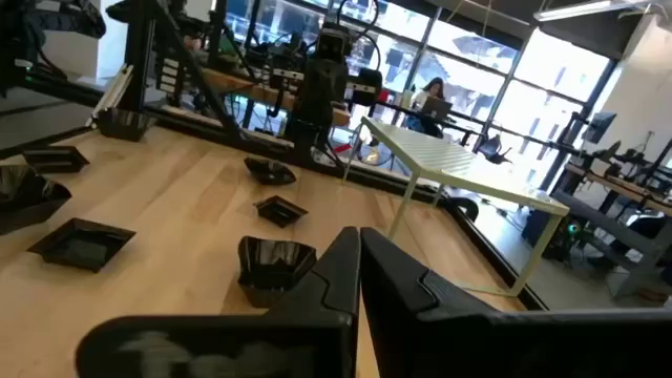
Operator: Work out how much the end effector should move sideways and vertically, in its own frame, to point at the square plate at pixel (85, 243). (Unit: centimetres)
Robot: 25.0 left; 10.9 down
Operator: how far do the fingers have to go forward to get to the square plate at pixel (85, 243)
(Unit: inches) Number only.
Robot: 7.4
